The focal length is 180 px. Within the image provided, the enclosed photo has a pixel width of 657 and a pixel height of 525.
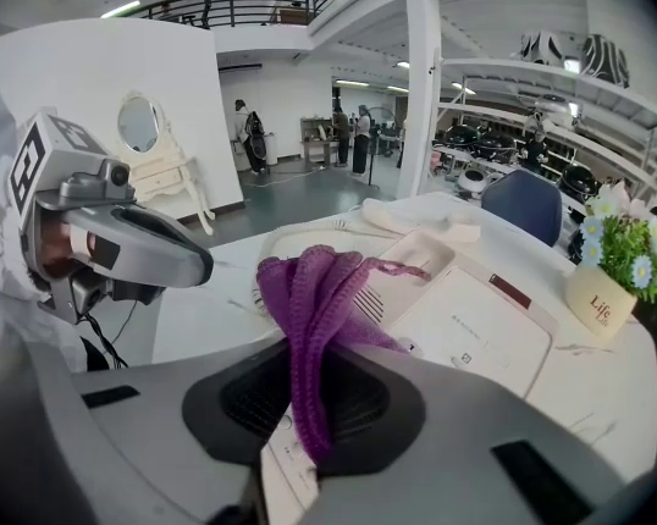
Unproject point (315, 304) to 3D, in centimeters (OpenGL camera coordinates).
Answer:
(-0.7, -2.4, -10.2)

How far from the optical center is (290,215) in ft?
6.884

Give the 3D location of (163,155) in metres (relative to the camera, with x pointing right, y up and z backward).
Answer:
(-1.590, 1.016, -1.200)

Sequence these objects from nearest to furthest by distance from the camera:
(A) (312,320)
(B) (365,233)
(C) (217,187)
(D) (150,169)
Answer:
(A) (312,320), (B) (365,233), (D) (150,169), (C) (217,187)

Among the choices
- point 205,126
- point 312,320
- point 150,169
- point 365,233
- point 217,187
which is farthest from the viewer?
point 217,187

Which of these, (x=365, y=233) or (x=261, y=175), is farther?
(x=261, y=175)

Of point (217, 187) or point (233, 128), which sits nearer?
point (217, 187)

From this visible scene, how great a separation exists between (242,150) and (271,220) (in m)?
2.802

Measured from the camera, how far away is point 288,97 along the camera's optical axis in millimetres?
3284

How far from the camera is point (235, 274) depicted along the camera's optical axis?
9.23 inches

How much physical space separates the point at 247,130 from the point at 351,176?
2.410 m

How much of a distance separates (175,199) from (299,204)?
150.0 centimetres

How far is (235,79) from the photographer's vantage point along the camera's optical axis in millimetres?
2510

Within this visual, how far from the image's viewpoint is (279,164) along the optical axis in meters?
4.143

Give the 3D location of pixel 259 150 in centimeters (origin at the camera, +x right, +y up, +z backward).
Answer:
(-144.8, 238.5, -335.5)

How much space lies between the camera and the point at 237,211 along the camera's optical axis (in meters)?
2.112

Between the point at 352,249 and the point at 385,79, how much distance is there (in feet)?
20.862

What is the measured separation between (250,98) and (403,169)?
3.724 m

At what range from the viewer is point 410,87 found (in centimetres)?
129.6

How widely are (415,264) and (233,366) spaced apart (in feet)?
0.503

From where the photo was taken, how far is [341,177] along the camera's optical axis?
3.385m

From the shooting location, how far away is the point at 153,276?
86 millimetres

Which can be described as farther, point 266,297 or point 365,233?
point 365,233
